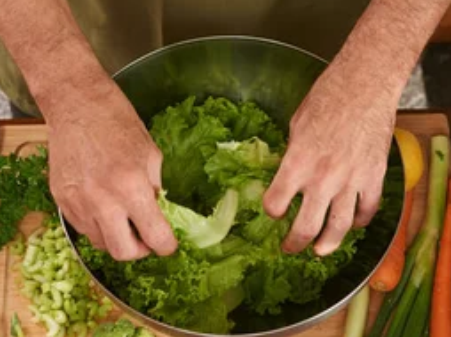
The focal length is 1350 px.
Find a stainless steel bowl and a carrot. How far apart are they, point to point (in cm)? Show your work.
Stainless steel bowl: pixel (279, 101), depth ≈ 131.2 cm
Carrot: pixel (444, 325), depth ≈ 124.0 cm
Offset in the image plane ≈ 25.9 cm
Depth offset = 131.2 - 124.0 = 7.2 cm
Distance = √(offset in the image plane² + depth offset²) = √(25.9² + 7.2²) = 26.9 cm
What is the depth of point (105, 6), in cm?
144.6
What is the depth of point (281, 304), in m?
1.204
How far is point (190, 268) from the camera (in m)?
1.154
